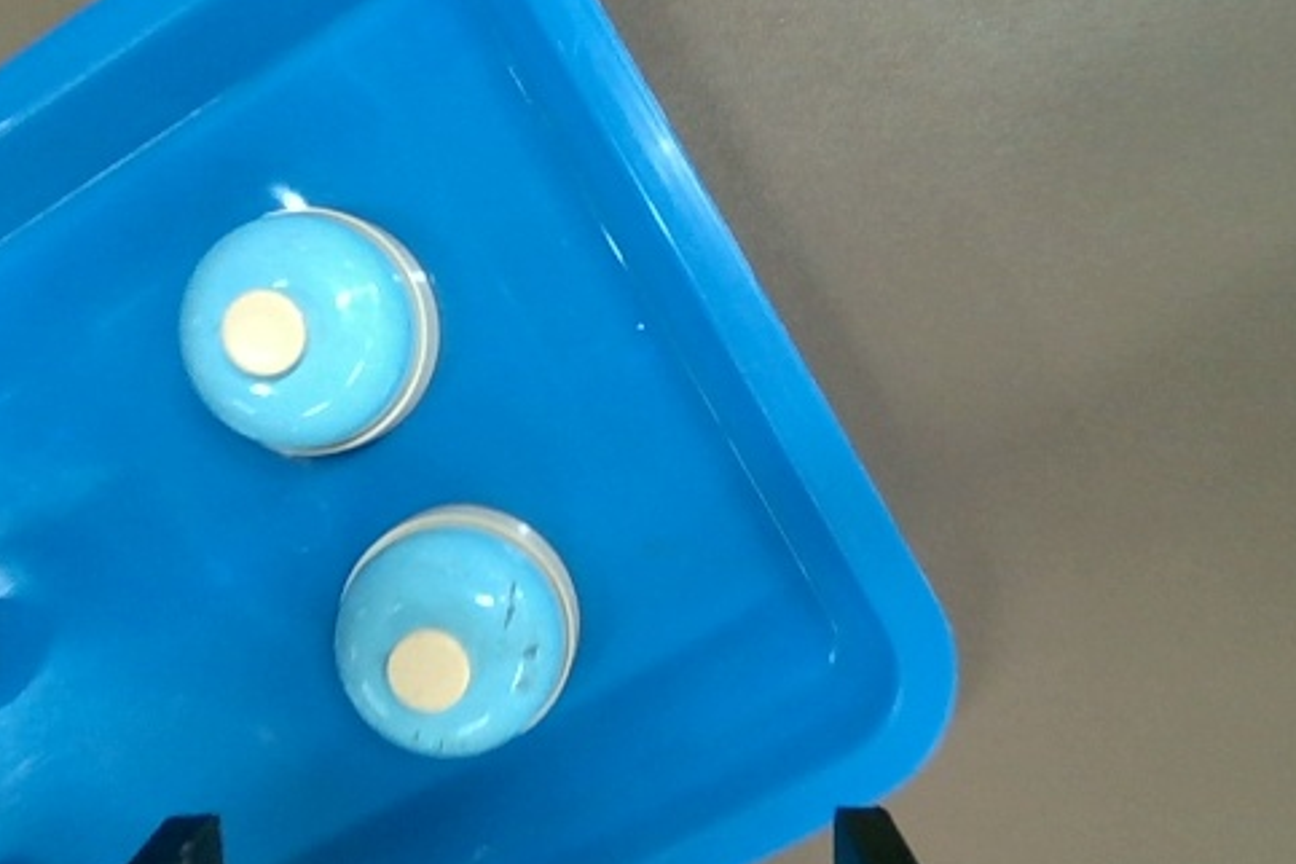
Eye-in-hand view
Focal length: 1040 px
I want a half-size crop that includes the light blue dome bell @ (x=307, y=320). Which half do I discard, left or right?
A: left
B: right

B: right

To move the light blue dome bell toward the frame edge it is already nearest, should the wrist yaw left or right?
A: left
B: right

B: right

